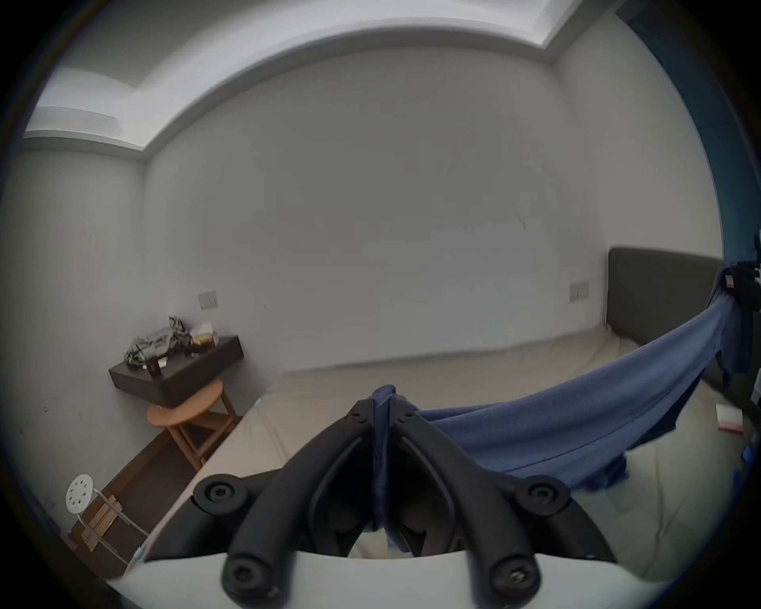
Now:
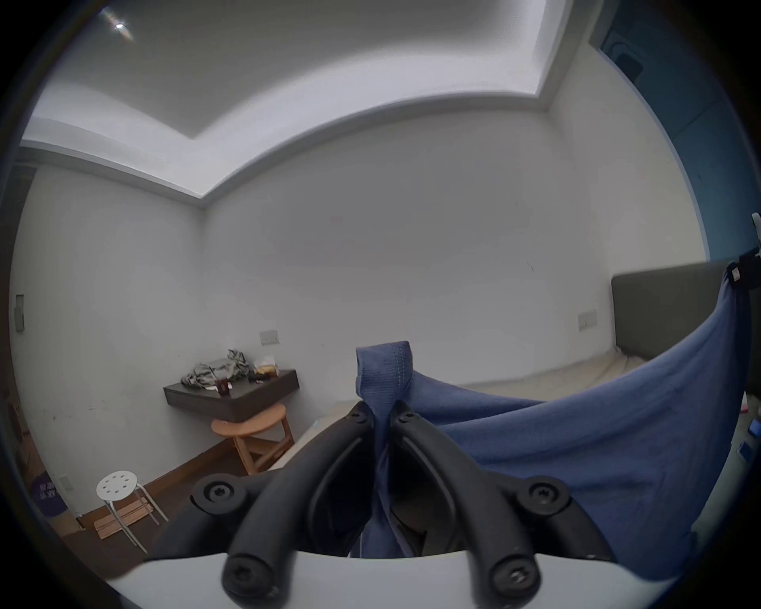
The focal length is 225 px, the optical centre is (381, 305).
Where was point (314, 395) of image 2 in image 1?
[261, 364]
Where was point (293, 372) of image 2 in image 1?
[234, 339]
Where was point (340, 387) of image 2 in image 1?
[292, 355]
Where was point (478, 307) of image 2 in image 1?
[455, 261]
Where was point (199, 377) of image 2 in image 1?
[135, 355]
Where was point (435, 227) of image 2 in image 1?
[405, 160]
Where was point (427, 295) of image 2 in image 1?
[390, 244]
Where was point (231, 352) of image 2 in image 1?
[171, 320]
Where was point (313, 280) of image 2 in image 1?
[252, 227]
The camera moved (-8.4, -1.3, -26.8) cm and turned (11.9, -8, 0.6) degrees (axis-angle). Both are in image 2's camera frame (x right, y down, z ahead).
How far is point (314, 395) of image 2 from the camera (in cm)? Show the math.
In image 1: (261, 364)
Lens distortion: too large to triangulate
Depth ≈ 147.4 cm
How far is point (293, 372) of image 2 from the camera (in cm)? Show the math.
In image 1: (234, 339)
Lens distortion: too large to triangulate
Depth ≈ 146.2 cm
